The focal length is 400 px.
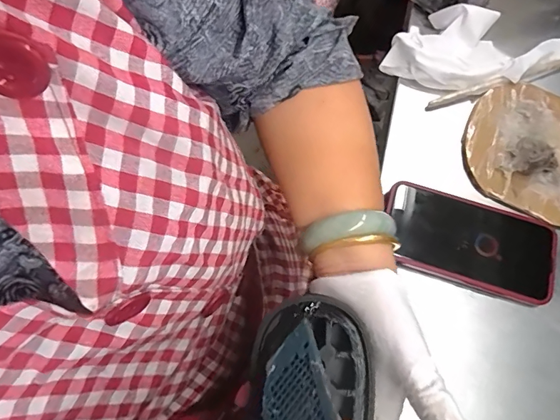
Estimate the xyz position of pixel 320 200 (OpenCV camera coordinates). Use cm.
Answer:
(2.9, -0.7, 28.2)

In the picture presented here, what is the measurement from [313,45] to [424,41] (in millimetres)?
222

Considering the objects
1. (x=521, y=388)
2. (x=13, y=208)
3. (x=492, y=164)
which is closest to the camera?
(x=13, y=208)

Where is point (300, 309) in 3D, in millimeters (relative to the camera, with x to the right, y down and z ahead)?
(12, 56, 233)

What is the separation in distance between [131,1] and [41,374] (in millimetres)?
183

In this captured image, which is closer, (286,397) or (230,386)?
(286,397)

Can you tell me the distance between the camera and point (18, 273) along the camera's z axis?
210 millimetres

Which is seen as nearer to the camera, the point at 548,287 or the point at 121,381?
the point at 121,381

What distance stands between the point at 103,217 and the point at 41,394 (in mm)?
104

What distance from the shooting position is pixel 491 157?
40.0cm

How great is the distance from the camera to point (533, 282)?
0.36m

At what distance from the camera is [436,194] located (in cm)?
38.2

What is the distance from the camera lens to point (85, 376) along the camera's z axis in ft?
0.75

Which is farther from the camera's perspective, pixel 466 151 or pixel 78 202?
pixel 466 151

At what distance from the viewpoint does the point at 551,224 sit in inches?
15.29

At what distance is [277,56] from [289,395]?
0.679 feet

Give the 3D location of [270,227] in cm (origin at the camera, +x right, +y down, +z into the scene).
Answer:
(-1.0, 1.8, 45.2)

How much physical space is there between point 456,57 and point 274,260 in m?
0.30

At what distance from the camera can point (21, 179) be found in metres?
0.17

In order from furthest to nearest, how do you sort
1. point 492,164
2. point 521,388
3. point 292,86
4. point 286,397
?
point 492,164 > point 521,388 > point 292,86 > point 286,397

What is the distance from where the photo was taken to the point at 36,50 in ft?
0.47

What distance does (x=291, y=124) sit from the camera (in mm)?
290

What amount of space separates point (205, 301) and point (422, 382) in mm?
136
